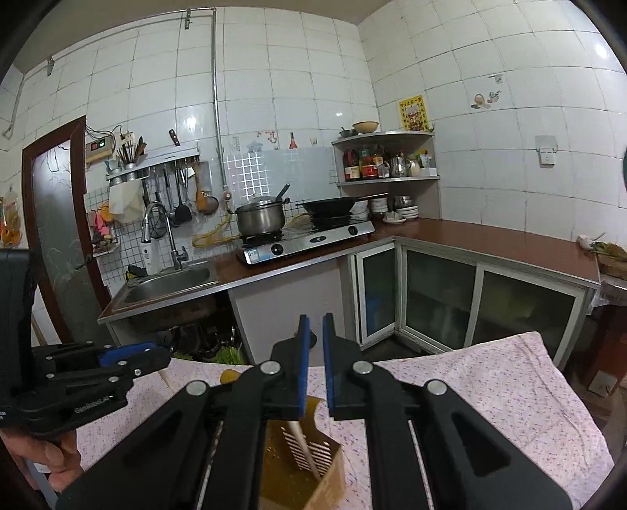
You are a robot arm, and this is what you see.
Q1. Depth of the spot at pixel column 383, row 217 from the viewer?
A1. 177 cm

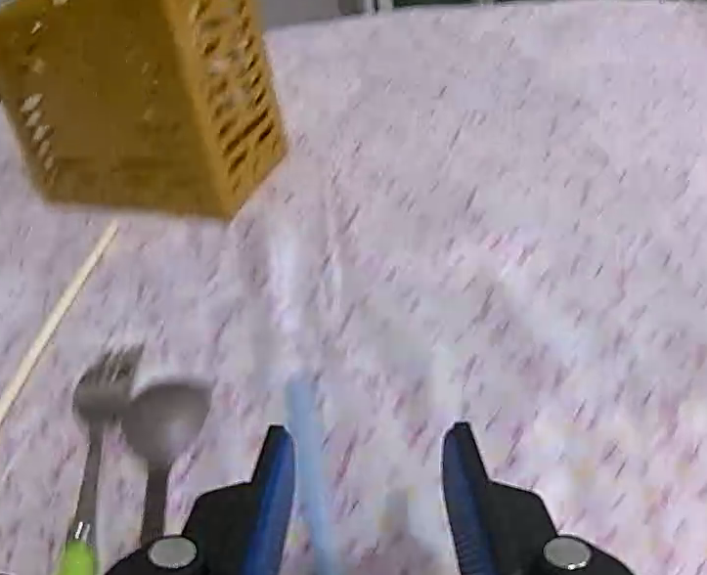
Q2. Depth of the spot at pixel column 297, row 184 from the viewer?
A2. 32 cm

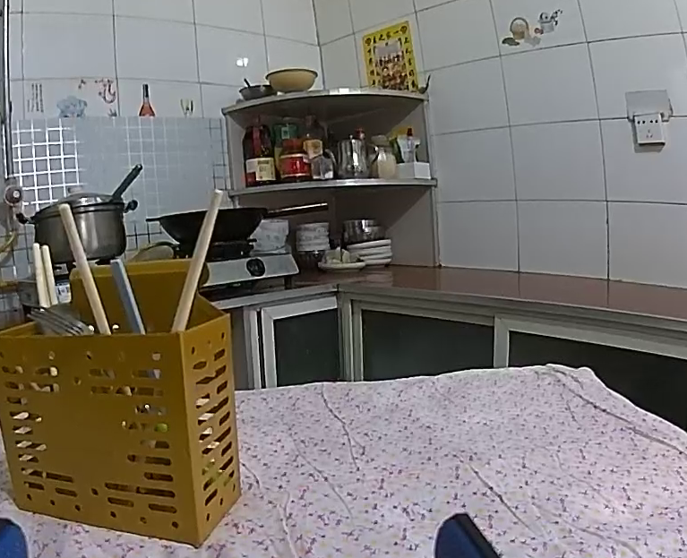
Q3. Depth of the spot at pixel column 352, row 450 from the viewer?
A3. 43 cm

